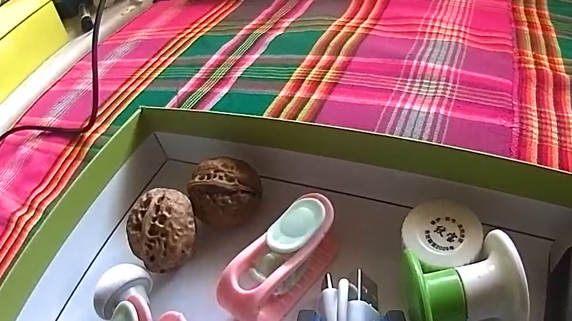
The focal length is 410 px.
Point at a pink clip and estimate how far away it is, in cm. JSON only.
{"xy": [258, 301], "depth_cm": 11.9}
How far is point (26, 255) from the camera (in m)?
0.12
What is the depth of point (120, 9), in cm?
40.1
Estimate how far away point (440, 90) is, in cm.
20.4
